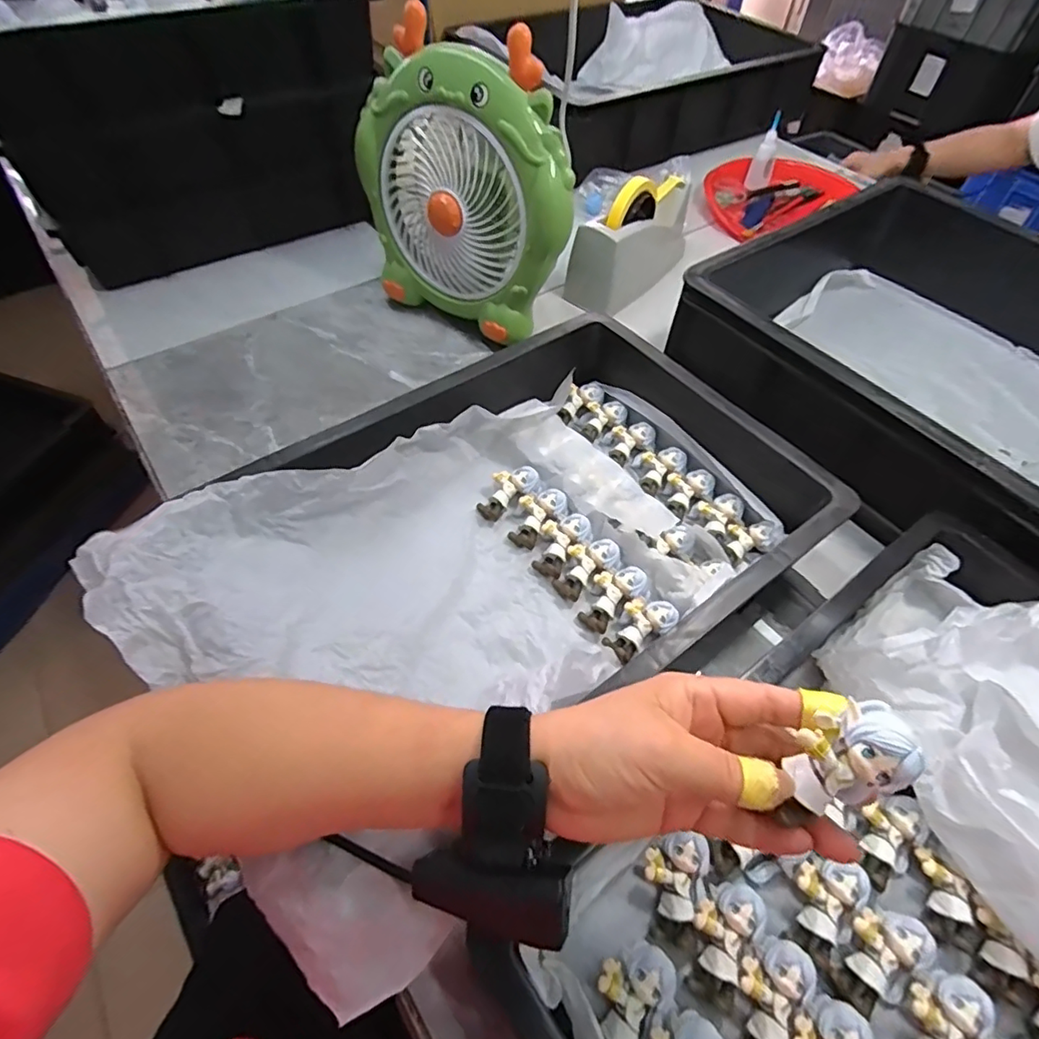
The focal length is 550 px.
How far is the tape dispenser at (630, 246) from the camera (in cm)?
73.2
